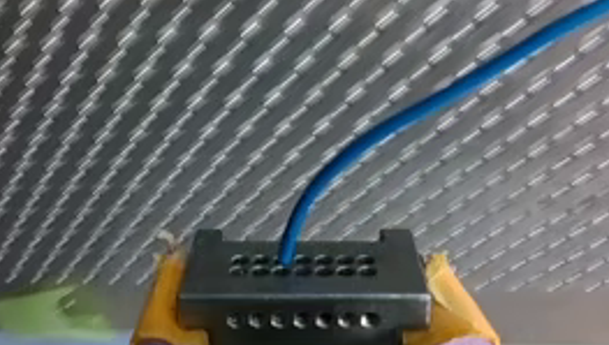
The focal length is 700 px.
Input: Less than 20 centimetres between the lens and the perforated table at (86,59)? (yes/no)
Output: No.
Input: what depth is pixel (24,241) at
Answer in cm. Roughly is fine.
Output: 46
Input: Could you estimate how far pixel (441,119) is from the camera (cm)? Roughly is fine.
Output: 33
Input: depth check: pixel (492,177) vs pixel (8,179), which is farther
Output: pixel (8,179)
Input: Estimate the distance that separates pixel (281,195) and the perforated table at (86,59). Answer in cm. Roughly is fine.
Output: 12
